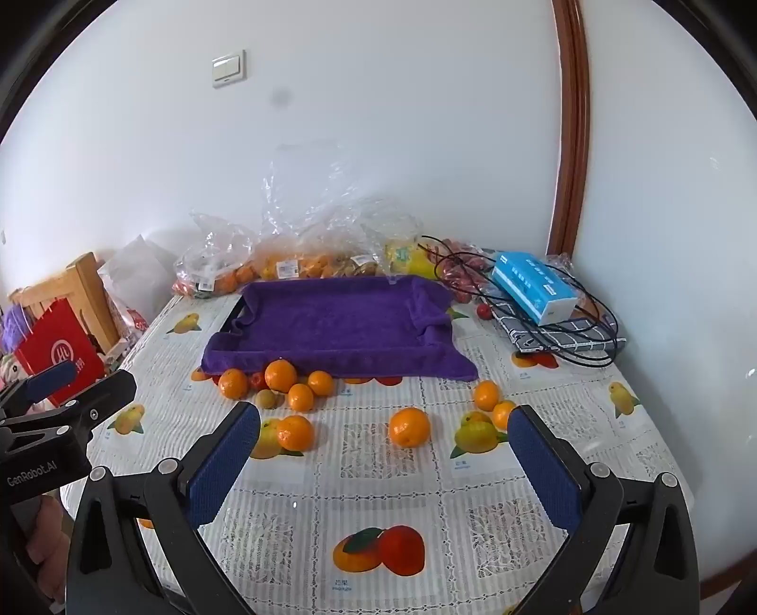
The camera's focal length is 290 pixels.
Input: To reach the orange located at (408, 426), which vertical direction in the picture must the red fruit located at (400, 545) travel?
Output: up
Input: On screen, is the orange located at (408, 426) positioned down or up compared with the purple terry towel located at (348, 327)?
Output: down
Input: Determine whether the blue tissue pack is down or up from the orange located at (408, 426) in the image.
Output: up
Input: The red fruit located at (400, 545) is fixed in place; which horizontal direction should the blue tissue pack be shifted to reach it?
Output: left
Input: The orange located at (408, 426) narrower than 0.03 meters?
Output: no
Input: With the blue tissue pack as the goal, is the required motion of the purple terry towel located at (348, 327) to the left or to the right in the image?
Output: right
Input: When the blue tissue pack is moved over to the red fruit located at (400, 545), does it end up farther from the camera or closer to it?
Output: closer
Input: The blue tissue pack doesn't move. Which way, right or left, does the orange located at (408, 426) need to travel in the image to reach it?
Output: right
